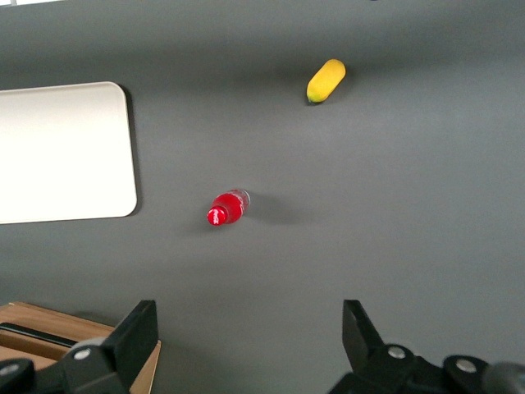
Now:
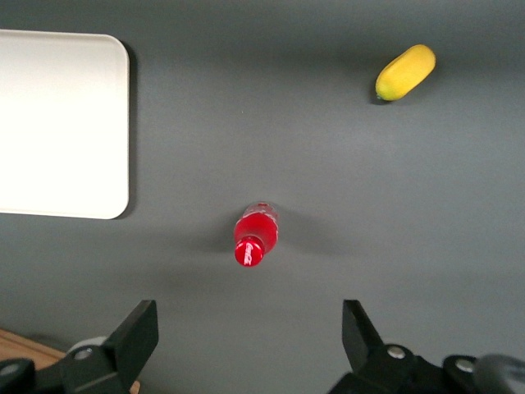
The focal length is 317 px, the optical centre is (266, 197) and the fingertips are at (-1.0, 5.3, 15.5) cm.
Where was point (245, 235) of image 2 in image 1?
[213, 206]
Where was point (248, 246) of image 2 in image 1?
[215, 212]
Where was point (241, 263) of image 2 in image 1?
[212, 223]
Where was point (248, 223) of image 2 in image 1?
[218, 200]
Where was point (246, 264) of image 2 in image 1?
[215, 224]
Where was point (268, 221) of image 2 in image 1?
[234, 198]
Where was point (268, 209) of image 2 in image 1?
[237, 192]
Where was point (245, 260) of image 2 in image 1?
[214, 221]
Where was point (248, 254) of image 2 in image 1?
[216, 216]
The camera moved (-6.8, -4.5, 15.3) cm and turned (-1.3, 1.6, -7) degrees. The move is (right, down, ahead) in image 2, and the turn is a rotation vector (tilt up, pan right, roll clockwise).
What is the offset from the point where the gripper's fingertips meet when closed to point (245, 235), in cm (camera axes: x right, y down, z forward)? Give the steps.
In image 1: (213, 206)
Lens distortion: small
With the camera's turn undone = (213, 206) rotated by (1.3, -1.6, 7) degrees = (204, 192)
Parallax in y = 192 - 235 = -43 px
Pixels from centre = 192 - 197 = -5 px
Depth = (focal length × move down - pixels from centre × move ahead) / parallax = (317 × (-4.5) - (-5) × 15.3) / (-43) = (-1426.5 - (-76.5)) / (-43) = -1350 / (-43) = 31.4 cm
Right of the camera = (x - centre x) × depth / focal length = (245 - 266) × 31.4 / 317 = -2.1 cm
Down from the camera = (y - centre y) × depth / focal length = (235 - 197) × 31.4 / 317 = 3.8 cm
From the fingertips = (right, down, depth) - fingertips = (-2.1, 3.8, 31.4) - (-1.0, 5.3, 15.5) = (-1.1, -1.5, 15.9) cm
Between the fingers? no
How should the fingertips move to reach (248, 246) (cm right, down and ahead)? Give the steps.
In image 1: (215, 212)
Lens distortion: small
With the camera's turn undone = (215, 212) rotated by (1.3, -1.6, 7) degrees = (205, 198)
Parallax in y = 198 - 246 = -48 px
Pixels from centre = 198 - 197 = 1 px
Depth = (focal length × move down - pixels from centre × move ahead) / parallax = (317 × (-4.5) - 1 × 15.3) / (-48) = (-1426.5 - 15.3) / (-48) = -1441.8 / (-48) = 30.0 cm
Right of the camera = (x - centre x) × depth / focal length = (248 - 266) × 30.0 / 317 = -1.7 cm
Down from the camera = (y - centre y) × depth / focal length = (246 - 197) × 30.0 / 317 = 4.6 cm
From the fingertips = (right, down, depth) - fingertips = (-1.7, 4.6, 30.0) - (-1.0, 5.3, 15.5) = (-0.7, -0.7, 14.5) cm
Between the fingers? no
